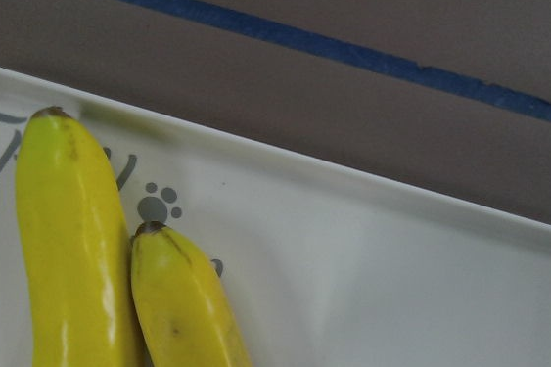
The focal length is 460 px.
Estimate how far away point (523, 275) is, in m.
0.212
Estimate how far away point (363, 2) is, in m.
0.212
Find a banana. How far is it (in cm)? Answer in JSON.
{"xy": [88, 342], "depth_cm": 17.0}
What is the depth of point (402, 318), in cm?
21.0
